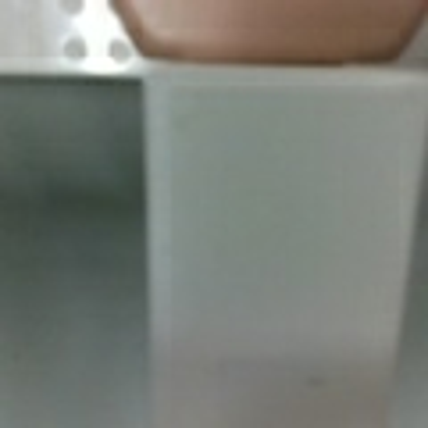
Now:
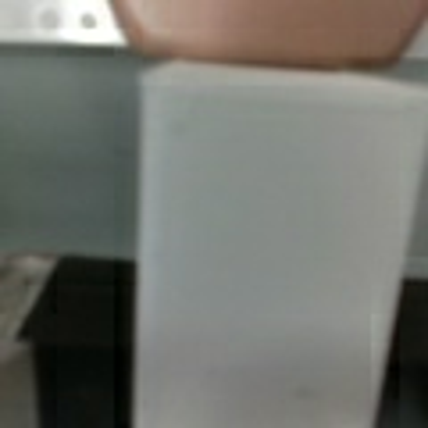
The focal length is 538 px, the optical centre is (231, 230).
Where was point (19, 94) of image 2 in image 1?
[67, 130]
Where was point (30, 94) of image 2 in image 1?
[78, 130]
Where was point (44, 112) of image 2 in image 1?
[93, 149]
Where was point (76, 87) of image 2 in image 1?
[128, 122]
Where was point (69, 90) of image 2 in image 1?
[120, 126]
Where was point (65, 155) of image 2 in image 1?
[115, 194]
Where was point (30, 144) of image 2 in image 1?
[77, 184]
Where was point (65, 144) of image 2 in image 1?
[116, 183]
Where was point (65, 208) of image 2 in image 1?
[114, 252]
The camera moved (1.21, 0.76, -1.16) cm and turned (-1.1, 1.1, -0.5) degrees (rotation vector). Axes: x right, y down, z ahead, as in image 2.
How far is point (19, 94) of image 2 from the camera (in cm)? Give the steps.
Match in image 1: (67, 130)
Lens distortion: small
Without the rotation = (67, 130) rotated by (1.1, -1.1, 0.5) degrees = (56, 117)
Shift in x = 56 - 19 = 37 px
Pixels from centre = 56 - 231 = -175 px
Depth = (focal length * move right - pixels from centre * move ahead) / shift = (538 * 1.21 - (-175) * (-1.16)) / 37 = (650.98 - 203) / 37 = 447.98 / 37 = 12.1 cm
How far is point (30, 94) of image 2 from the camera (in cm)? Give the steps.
Match in image 1: (78, 130)
Lens distortion: small
Without the rotation = (78, 130) rotated by (1.1, -1.1, 0.5) degrees = (67, 117)
Shift in x = 67 - 30 = 37 px
Pixels from centre = 67 - 231 = -164 px
Depth = (focal length * move right - pixels from centre * move ahead) / shift = (538 * 1.21 - (-164) * (-1.16)) / 37 = (650.98 - 190.24) / 37 = 460.74 / 37 = 12.5 cm
